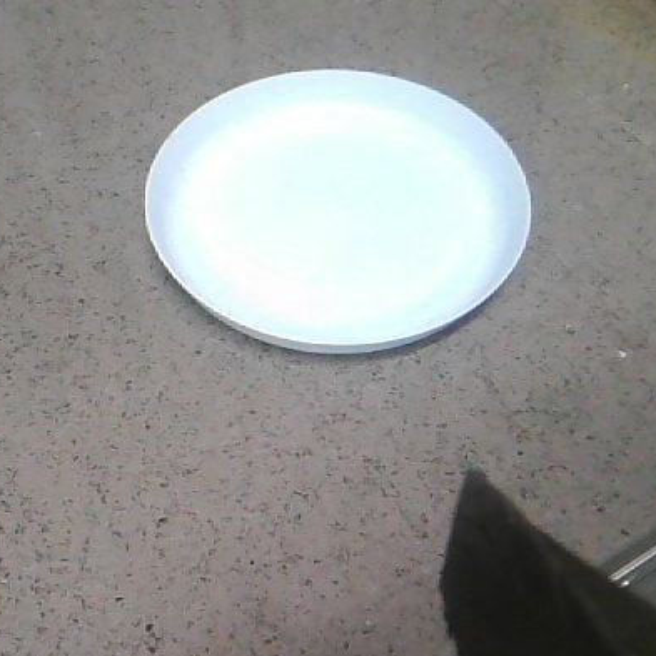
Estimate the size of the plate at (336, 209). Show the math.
True size ≈ 18.0 cm
Edge pixels: (146, 211), (529, 211)
Apparent size = 529 - 146 = 383 px
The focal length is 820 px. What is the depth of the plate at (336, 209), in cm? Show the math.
Depth = focal length * true size / apparent size = 820 * 18.0 / 383 = 38.5 cm
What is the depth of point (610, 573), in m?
0.304
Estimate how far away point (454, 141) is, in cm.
42.1
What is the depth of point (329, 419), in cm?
34.4
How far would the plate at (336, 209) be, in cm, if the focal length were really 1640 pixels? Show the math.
Depth = focal length * true size / apparent size = 1640 * 18.0 / 383 = 77.1 cm
